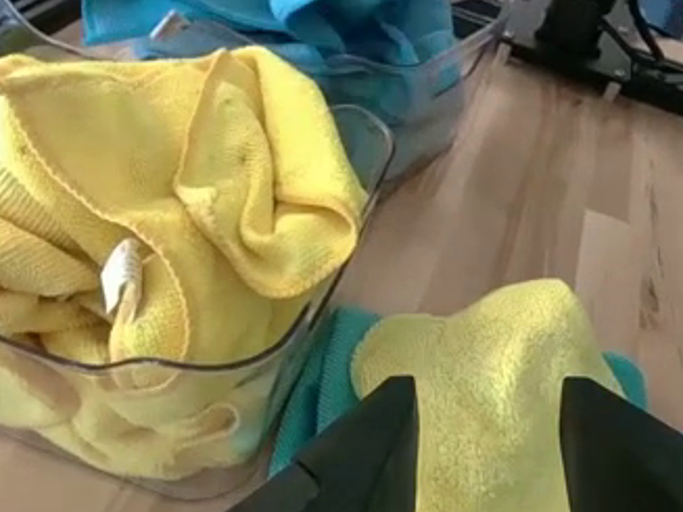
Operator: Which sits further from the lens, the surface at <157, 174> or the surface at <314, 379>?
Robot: surface at <314, 379>
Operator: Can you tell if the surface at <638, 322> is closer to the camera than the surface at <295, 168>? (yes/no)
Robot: No.
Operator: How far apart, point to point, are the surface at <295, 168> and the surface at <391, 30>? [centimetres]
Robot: 17.7
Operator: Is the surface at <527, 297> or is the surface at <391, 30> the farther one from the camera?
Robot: surface at <391, 30>
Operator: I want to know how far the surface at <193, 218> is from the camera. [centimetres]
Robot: 22.4
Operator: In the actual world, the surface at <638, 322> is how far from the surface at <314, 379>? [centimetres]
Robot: 22.0
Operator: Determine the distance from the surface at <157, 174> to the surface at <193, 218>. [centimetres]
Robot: 2.6
